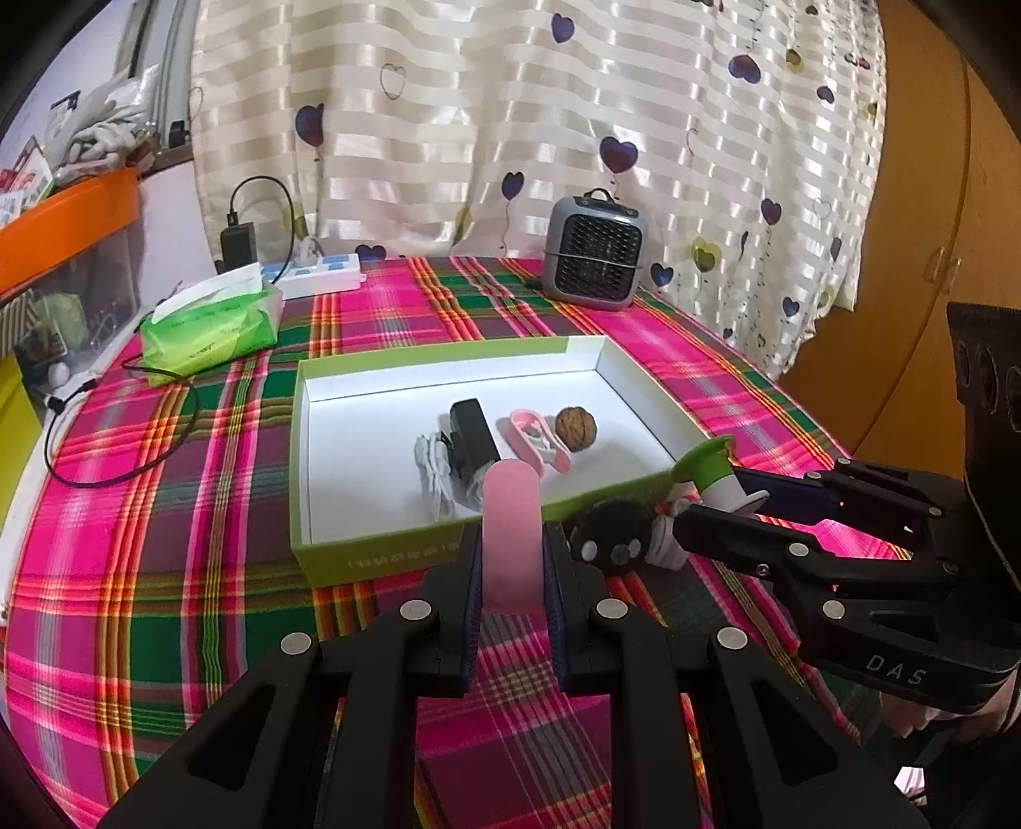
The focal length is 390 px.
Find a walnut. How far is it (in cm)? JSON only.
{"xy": [576, 429], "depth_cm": 24.2}
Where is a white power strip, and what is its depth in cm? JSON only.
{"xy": [320, 275], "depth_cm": 38.9}
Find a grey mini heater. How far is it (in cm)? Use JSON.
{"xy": [597, 252], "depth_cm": 41.4}
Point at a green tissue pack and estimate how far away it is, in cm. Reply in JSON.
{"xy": [214, 326], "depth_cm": 26.2}
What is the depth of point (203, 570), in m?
0.148
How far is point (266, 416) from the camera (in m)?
0.238
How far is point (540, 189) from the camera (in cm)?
50.7
